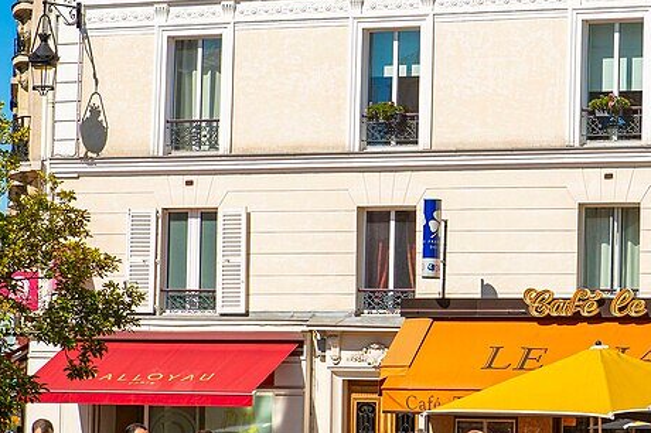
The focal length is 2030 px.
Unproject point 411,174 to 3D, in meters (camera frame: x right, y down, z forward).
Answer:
(1.37, -0.67, 32.51)

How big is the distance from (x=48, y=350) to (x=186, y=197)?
3.68m

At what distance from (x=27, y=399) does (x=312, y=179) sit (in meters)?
11.0

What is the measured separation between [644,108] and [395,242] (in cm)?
464

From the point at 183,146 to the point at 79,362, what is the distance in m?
8.21

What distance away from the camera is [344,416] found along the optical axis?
32.7 meters

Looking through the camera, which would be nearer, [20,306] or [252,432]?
[20,306]

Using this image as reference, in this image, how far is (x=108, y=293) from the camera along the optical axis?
988 inches

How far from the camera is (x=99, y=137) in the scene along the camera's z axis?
34.6 metres

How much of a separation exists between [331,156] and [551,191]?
3718 millimetres

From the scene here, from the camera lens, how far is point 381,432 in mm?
32359

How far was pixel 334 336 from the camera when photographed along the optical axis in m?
32.8

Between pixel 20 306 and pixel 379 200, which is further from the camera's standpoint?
pixel 379 200

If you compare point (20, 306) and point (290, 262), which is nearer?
point (20, 306)

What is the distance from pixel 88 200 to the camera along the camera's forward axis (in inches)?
1360

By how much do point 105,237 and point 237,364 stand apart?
134 inches

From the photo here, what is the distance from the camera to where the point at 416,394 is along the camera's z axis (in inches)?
1200

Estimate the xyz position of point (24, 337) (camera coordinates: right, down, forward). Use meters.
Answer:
(-3.49, 1.41, 23.96)

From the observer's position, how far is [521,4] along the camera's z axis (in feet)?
105

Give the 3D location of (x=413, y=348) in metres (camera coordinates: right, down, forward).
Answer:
(1.36, 2.04, 31.20)

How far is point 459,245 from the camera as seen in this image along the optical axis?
3216cm
